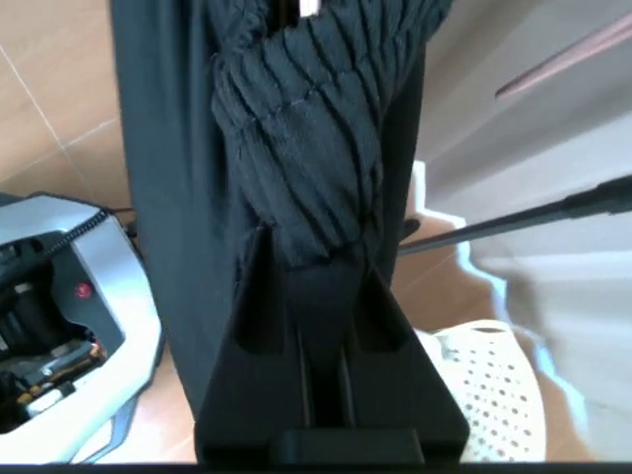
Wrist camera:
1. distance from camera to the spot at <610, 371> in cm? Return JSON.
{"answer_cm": 110.0}
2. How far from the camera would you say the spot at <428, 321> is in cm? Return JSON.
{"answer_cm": 126.9}
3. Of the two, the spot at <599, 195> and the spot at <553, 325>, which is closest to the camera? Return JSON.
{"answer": "spot at <599, 195>"}
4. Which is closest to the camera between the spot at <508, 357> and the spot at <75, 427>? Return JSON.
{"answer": "spot at <75, 427>"}
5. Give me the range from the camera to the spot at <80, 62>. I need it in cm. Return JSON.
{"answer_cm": 111.5}
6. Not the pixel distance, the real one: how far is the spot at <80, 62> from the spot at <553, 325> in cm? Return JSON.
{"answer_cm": 147.5}
